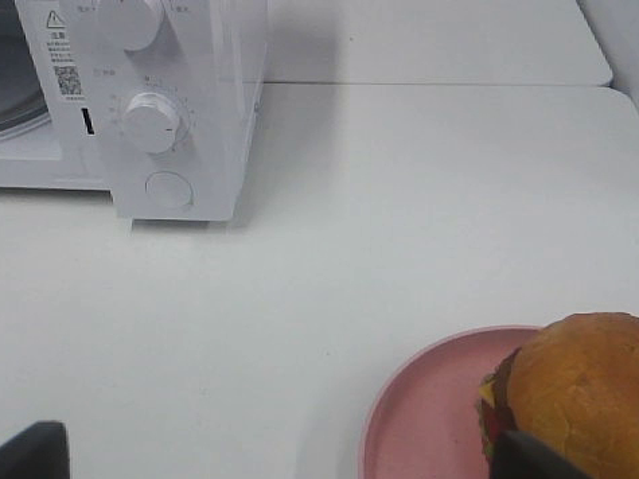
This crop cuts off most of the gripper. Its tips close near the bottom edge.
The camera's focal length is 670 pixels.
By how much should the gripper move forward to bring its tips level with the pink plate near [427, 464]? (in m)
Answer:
around 0.214 m
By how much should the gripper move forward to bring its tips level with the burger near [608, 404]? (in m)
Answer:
around 0.156 m
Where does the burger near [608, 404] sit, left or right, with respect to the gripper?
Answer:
right
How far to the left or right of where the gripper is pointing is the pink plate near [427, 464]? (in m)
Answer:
right by 0.083 m
